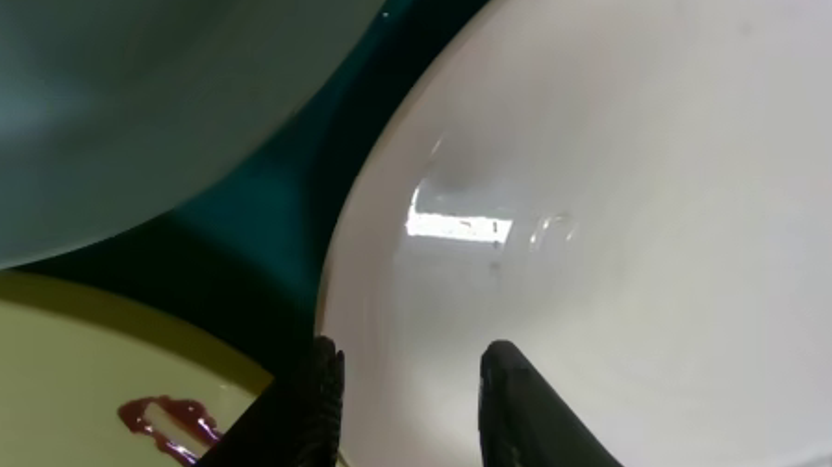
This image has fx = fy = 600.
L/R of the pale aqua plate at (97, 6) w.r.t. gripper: left
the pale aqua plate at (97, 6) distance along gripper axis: 1 in
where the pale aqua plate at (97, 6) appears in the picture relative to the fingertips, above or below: above
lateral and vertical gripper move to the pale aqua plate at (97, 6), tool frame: 2 in left, then 2 in up
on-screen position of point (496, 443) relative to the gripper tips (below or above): below
